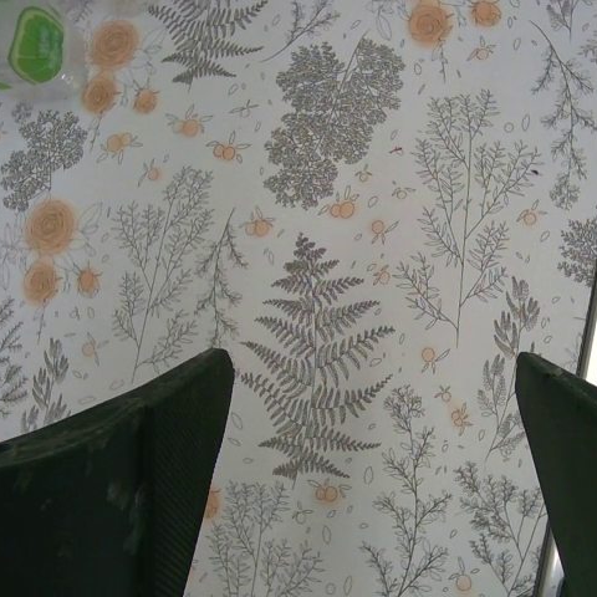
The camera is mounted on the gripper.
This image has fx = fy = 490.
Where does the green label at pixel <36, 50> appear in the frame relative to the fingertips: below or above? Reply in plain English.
In the frame, the green label at pixel <36, 50> is above the fingertips.
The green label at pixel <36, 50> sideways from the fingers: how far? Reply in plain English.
21.5 centimeters left, roughly.
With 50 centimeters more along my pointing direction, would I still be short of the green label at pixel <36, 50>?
No
